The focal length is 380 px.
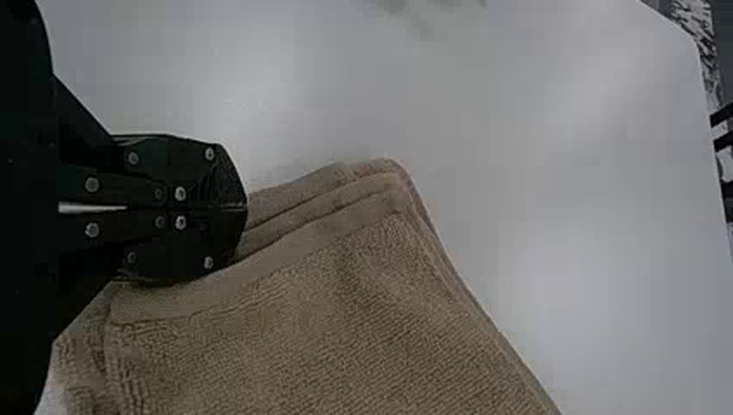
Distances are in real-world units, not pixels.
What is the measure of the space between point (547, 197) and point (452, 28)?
0.196m

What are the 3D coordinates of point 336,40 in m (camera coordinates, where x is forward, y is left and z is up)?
(0.315, 0.030, 0.139)

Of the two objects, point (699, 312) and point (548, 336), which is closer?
point (548, 336)

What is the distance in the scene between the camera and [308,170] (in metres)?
0.250

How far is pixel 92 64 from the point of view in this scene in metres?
0.233

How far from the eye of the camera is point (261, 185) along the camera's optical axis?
0.234 metres

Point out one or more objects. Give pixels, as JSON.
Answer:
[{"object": "towel", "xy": [346, 319]}]

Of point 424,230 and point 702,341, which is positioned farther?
point 702,341

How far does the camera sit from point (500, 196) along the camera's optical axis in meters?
0.297

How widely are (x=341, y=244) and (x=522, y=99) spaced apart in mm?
252

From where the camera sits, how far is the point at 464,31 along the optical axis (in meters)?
0.382

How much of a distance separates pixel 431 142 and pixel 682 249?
256 mm

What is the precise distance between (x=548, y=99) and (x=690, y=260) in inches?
7.69

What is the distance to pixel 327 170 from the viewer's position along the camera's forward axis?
23.8cm

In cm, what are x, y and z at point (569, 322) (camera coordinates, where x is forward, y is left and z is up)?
(26.4, -14.0, -8.3)

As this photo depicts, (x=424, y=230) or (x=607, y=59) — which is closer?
(x=424, y=230)

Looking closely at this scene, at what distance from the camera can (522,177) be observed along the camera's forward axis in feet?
1.032

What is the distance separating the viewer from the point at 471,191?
11.38 inches
